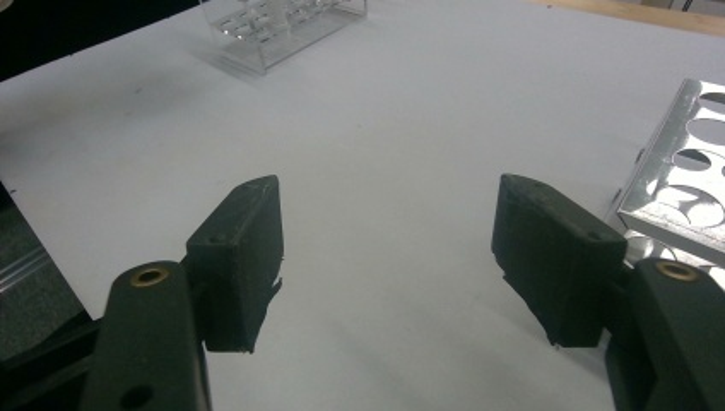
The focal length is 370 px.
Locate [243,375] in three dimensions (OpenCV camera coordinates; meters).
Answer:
(-0.055, 0.079, 0.171)

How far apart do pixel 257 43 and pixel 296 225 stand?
202mm

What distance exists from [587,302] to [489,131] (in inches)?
8.70

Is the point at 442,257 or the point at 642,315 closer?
the point at 642,315

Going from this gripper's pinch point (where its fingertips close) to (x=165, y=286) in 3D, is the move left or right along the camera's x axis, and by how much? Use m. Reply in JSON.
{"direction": "left", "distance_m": 0.043}

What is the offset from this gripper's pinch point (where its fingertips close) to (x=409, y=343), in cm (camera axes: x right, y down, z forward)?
(1.3, 5.8, 6.2)

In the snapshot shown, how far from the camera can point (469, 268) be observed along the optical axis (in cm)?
19.9

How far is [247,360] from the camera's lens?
0.577ft

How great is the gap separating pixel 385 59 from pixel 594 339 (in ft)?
1.094

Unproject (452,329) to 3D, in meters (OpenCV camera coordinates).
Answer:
(0.043, 0.059, 0.177)

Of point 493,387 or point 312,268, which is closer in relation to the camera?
point 493,387

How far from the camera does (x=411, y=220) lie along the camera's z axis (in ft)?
0.737

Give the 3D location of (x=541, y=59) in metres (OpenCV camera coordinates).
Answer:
(0.162, -0.132, 0.335)

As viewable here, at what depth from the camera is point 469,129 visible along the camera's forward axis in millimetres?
278

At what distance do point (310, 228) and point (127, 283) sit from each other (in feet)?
0.531

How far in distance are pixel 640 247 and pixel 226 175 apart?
241 millimetres

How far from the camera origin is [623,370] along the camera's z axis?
0.215 feet

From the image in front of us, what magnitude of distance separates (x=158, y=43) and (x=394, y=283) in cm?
41.8

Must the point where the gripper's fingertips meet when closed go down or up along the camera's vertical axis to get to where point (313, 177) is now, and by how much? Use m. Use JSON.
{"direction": "up", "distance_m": 0.026}

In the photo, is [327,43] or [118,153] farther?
[327,43]

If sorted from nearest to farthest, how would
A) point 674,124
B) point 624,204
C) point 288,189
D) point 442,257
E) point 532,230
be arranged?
point 532,230, point 624,204, point 674,124, point 442,257, point 288,189

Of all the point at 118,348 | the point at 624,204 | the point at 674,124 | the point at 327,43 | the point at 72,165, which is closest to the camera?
the point at 118,348

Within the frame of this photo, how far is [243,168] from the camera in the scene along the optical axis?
27.1 cm

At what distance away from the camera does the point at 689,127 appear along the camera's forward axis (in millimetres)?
150

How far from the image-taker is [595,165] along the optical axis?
0.241 metres

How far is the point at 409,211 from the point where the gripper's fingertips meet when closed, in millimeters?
119

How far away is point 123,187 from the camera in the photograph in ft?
0.878
